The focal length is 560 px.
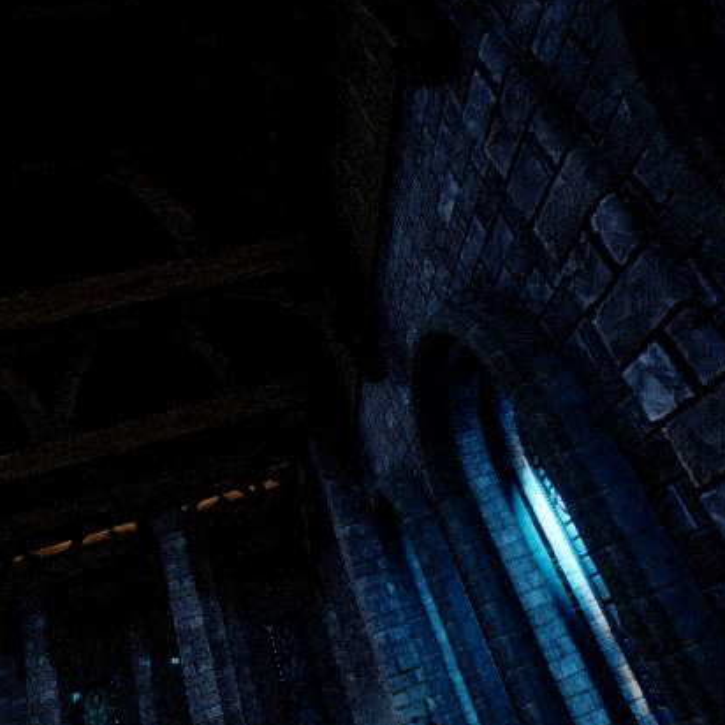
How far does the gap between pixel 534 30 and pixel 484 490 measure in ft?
8.98

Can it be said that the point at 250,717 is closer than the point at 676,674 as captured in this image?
No

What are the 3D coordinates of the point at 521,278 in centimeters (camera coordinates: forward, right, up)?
(270, 76, 39)

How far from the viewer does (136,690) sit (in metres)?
16.8

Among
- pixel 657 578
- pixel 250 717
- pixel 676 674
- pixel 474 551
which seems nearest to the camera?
pixel 676 674

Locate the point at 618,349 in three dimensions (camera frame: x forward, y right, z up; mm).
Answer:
(2051, 935, 45)

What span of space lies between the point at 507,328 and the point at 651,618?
53.2 inches

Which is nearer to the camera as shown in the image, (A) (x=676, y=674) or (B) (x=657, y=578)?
(A) (x=676, y=674)

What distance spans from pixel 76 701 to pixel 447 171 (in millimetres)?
20205

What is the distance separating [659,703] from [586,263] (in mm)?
2677

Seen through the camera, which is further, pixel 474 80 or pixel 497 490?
pixel 497 490

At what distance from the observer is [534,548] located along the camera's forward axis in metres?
3.80

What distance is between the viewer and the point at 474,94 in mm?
2582

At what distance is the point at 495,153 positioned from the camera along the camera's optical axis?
253cm

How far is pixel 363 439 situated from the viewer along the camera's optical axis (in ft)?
24.7

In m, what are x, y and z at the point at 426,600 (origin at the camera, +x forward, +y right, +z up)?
(6.29, 0.74, -2.72)

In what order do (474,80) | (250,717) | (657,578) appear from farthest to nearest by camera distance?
(250,717) > (474,80) > (657,578)

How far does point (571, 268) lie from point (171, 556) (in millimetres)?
11331

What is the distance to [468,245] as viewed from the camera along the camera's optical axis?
3.14 metres

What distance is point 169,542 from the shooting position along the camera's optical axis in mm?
11649

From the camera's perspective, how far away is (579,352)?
94.3 inches

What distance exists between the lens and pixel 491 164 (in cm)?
258

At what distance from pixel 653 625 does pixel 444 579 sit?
10.0 feet
